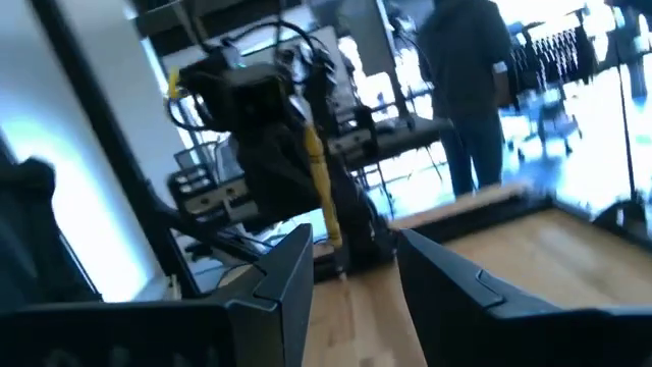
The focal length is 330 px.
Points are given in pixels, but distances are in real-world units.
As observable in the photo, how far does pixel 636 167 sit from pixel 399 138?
2.45 metres

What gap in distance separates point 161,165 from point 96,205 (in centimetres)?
69.5

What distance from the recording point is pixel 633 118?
287.2 cm

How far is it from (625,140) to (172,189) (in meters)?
3.55

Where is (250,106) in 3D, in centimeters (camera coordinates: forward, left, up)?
(27.1, 6.7, 6.3)

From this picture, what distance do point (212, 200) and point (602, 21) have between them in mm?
2710

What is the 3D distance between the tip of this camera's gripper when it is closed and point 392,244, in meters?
0.56

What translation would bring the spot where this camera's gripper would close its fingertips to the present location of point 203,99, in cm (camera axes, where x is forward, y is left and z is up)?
(20.0, 13.1, 9.7)

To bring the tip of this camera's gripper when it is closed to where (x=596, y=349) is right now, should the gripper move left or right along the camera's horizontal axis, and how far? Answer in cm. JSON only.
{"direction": "right", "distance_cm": 2.0}

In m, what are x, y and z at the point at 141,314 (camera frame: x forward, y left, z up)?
(0.037, 0.021, -0.015)

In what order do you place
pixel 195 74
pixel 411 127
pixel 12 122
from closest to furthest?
1. pixel 195 74
2. pixel 411 127
3. pixel 12 122

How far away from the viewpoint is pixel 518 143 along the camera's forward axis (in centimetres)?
347.4

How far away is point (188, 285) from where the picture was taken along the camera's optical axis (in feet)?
2.10

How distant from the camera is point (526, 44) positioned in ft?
6.71

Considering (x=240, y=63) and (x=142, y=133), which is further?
(x=142, y=133)

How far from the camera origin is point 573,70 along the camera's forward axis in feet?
6.75

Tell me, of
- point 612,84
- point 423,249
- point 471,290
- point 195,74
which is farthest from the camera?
point 612,84

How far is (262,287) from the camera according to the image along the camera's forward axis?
65 mm

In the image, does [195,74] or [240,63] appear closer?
[195,74]

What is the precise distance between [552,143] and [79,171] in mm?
4189

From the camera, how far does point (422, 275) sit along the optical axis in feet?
0.28

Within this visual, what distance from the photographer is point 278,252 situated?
0.08 metres

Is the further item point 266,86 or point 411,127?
point 411,127

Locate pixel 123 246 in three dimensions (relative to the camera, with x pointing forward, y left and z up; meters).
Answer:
(2.671, 1.695, -0.514)

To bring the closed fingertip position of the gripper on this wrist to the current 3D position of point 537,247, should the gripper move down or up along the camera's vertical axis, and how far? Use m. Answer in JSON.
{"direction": "down", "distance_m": 0.085}

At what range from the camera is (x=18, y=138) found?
6.737 feet

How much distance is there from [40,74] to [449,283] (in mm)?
3198
